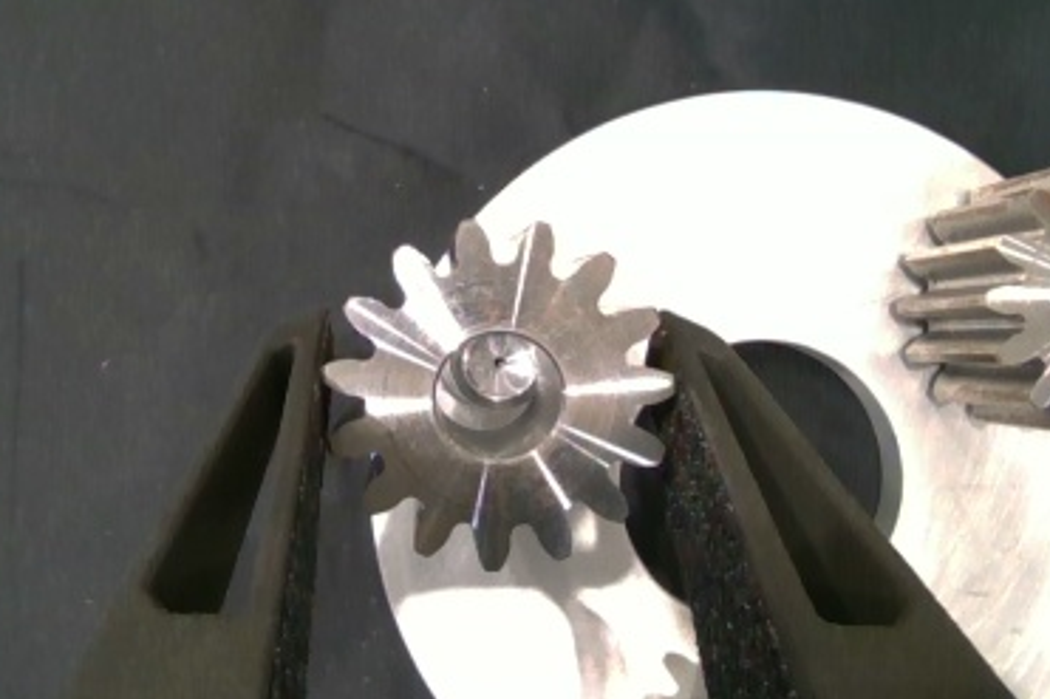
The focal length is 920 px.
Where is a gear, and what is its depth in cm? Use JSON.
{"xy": [502, 383], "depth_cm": 11.0}
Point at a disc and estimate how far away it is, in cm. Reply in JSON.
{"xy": [754, 196], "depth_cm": 15.8}
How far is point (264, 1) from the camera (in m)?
0.164
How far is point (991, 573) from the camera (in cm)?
16.4
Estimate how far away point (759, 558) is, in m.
0.084
